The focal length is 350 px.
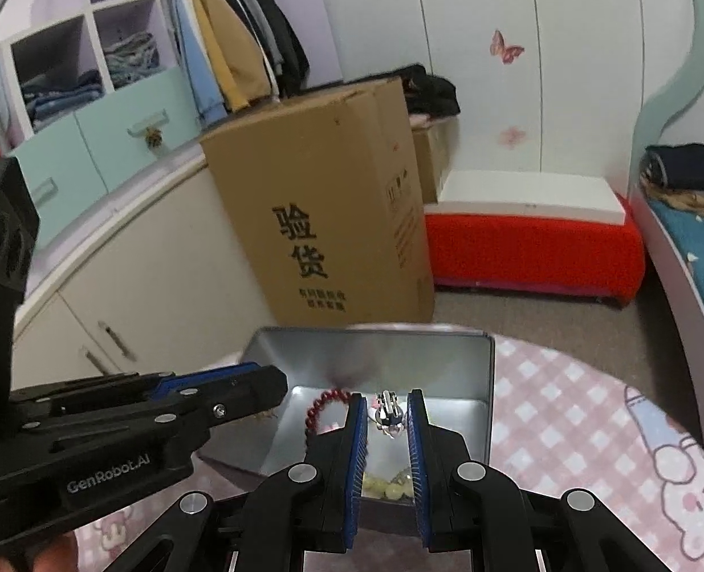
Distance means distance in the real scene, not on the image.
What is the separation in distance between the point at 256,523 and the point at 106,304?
773mm

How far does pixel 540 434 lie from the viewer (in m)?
0.18

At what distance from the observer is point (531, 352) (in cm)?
23.0

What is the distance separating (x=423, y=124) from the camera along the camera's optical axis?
3.285 ft

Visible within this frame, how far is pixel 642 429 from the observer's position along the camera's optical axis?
0.15 meters

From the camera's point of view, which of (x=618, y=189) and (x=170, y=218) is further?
(x=618, y=189)

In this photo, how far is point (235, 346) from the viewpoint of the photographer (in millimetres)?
1020

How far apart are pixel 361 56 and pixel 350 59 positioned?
0.04m

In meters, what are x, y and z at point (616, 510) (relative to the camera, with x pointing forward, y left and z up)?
(0.125, -0.147, -0.123)

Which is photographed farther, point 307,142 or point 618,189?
point 618,189

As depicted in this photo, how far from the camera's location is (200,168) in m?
0.85

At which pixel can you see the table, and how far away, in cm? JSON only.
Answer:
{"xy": [590, 456], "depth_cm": 15.7}

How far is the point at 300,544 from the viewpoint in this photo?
0.06 meters

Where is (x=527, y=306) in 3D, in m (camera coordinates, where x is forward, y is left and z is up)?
(1.194, -0.646, -0.066)

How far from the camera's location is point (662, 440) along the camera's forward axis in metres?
0.14

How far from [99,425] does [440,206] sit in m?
1.16

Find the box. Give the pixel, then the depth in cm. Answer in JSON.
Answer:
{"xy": [464, 365], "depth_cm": 19.0}

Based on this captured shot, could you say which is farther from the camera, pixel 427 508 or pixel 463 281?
pixel 463 281

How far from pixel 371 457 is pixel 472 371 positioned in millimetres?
81
